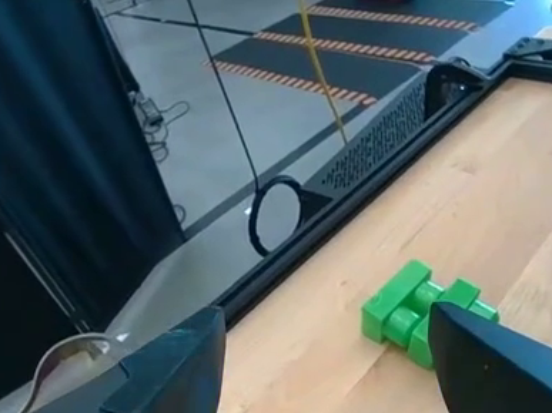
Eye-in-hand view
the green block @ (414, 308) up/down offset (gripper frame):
Down 10 centimetres
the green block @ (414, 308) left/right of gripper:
Right
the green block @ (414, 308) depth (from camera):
34 centimetres
